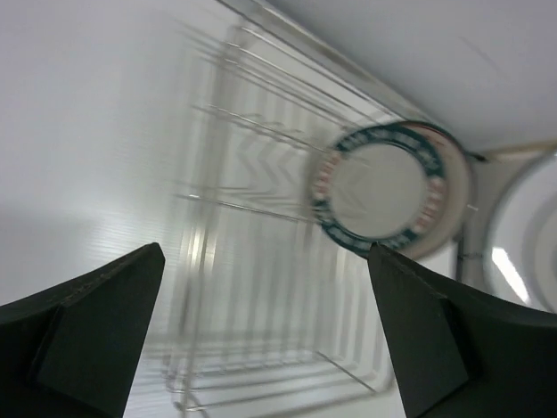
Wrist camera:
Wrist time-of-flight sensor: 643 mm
Give the 3D distance separating pixel (214, 293) and the teal-rimmed plate at (384, 194).

25.5 cm

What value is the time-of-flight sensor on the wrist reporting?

The wrist time-of-flight sensor reads 643 mm.

Given pixel (498, 165) and the teal-rimmed plate at (384, 194), return the one closer to the camera.

The teal-rimmed plate at (384, 194)

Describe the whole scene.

A metal wire dish rack stands on a pale surface, with a white plate that has a teal and reddish patterned rim at one end. Part of a round white object is visible at the right edge. Two black gripper fingers reach in from the bottom corners, and the image is a little blurry.

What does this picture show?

It shows a wire dish rack holding a plate with a patterned rim, seen from between the black fingers of a gripper.

Which is nearer in depth, pixel (518, 62) or pixel (411, 143)?

Pixel (411, 143)

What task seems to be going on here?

Loading or unloading a dish rack.

